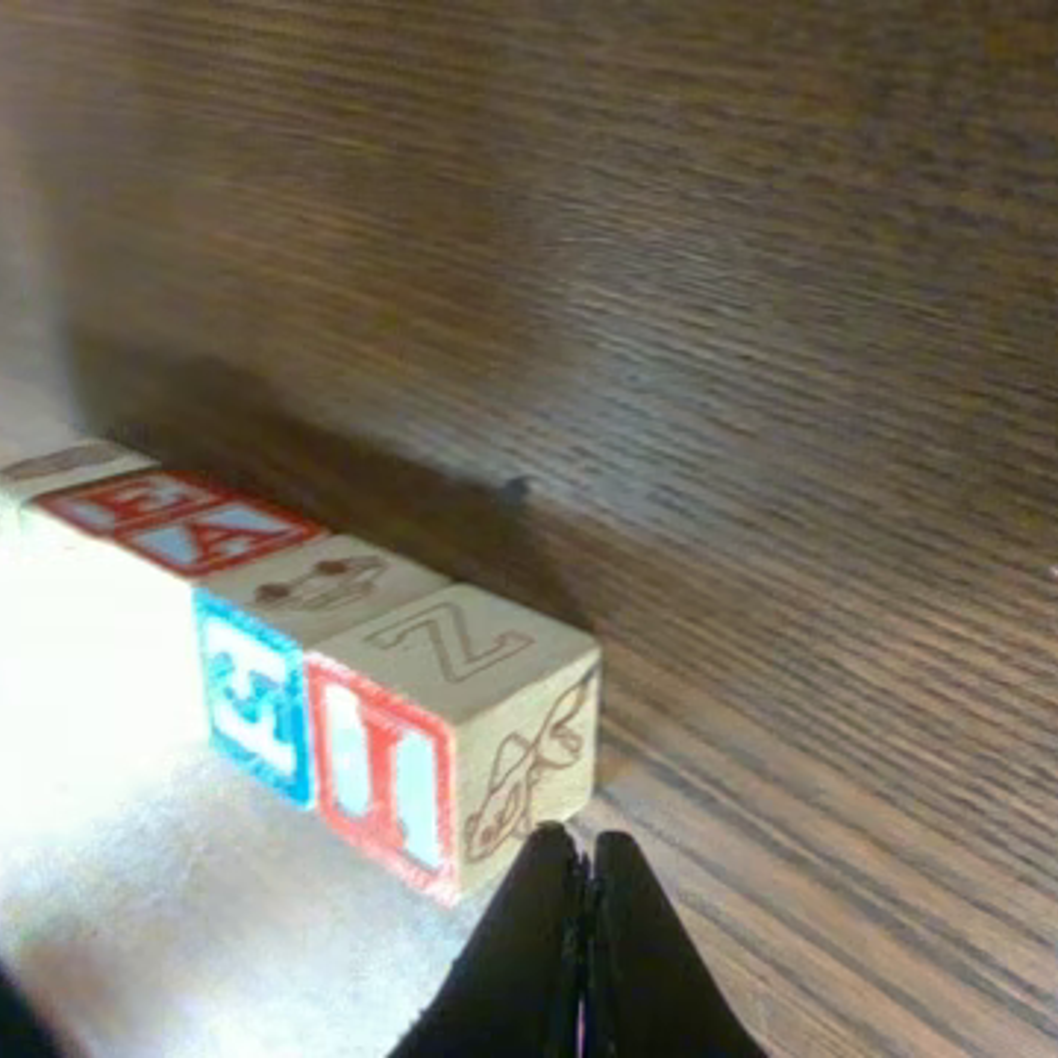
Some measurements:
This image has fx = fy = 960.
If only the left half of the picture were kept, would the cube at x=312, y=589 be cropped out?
no
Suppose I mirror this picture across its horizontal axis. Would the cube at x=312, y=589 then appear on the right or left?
left
